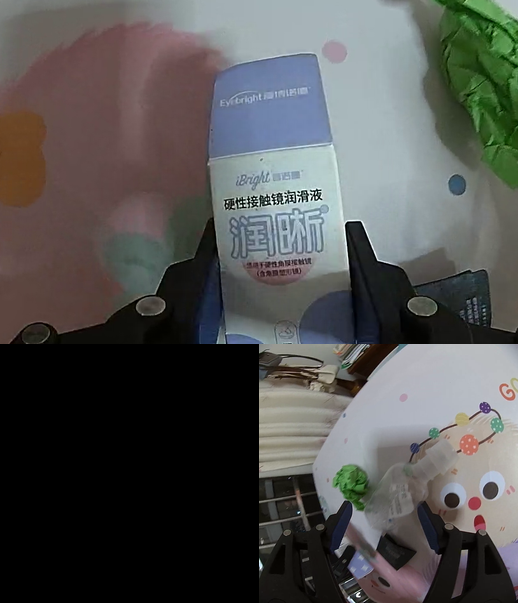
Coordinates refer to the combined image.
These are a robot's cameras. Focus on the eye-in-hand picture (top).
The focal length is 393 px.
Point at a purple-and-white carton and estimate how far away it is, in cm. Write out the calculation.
Location: (277, 211)
Edges: (218, 256), (345, 244)
Size in pixels = √((345 − 218)² + (256 − 244)²) = 128 px
True size ≈ 3.5 cm
Distance from the camera = focal length × true size ÷ size in pixels = 393 × 3.5 ÷ 128 = 10.7 cm
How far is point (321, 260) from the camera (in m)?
0.102
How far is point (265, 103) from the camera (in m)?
0.121
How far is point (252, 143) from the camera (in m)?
0.115
